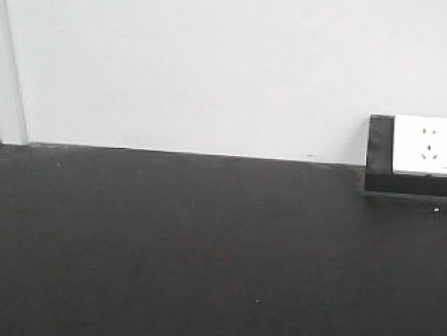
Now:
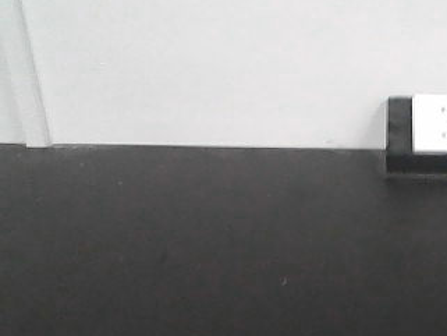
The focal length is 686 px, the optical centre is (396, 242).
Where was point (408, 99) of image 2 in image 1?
[390, 119]
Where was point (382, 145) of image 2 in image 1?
[362, 163]
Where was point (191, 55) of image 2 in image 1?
[176, 62]
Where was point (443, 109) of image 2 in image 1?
[424, 131]
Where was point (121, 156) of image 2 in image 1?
[100, 159]
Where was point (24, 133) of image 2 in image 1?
[1, 129]
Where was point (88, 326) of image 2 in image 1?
out of view
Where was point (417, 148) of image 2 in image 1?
[396, 168]
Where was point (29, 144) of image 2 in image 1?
[6, 141]
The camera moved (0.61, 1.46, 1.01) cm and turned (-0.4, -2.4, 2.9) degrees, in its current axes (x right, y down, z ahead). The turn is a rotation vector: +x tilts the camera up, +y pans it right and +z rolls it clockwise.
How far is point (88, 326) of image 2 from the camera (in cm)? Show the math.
In image 1: out of view, so can't triangulate
Estimated depth ≈ 51.0 cm
